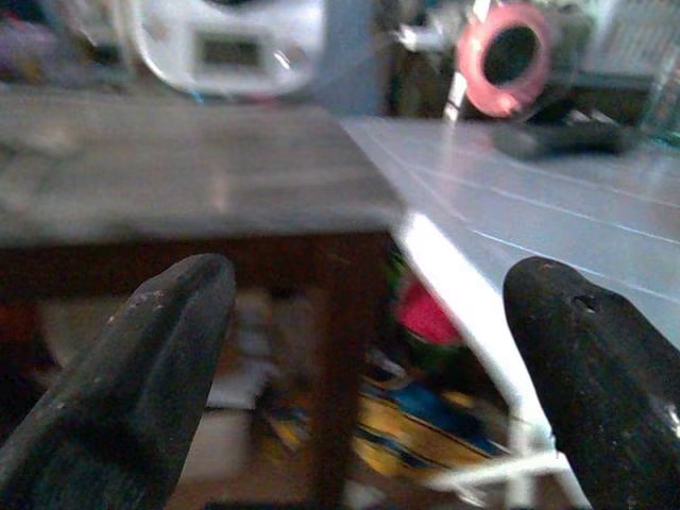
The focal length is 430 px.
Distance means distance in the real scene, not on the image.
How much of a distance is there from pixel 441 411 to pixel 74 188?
79.0 centimetres

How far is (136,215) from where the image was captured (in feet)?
1.078

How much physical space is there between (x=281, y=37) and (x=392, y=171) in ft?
1.206

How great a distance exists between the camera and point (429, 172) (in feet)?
1.379

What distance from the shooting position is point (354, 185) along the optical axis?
0.413m

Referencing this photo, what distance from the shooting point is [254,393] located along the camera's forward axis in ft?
2.807

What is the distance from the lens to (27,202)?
320 millimetres

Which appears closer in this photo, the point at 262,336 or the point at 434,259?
the point at 434,259

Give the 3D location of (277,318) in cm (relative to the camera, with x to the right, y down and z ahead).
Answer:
(-12.6, 11.9, 82.6)

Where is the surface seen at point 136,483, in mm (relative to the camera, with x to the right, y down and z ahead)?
(-31, 34, 63)

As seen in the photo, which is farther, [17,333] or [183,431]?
[17,333]

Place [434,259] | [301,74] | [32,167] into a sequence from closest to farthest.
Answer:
[434,259], [32,167], [301,74]

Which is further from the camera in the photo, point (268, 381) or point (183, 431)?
point (268, 381)

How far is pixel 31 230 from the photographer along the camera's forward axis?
1.034ft

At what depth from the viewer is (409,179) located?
15.61 inches

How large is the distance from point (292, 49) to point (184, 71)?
0.540 feet

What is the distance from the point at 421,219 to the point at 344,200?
0.087m

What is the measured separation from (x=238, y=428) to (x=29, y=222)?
66.5cm

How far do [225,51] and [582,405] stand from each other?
67.5 cm

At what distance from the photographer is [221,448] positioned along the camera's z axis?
2.874ft

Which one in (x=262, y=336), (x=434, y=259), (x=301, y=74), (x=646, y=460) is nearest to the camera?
(x=646, y=460)

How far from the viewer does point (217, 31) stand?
2.007ft

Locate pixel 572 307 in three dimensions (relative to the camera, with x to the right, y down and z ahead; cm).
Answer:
(4.0, 0.9, 7.5)
